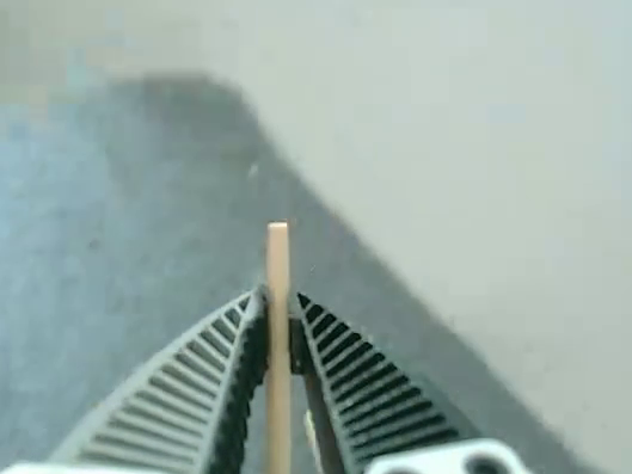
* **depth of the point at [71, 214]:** 15 inches
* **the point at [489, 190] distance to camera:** 19 inches
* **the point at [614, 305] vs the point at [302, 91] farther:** The point at [302, 91]
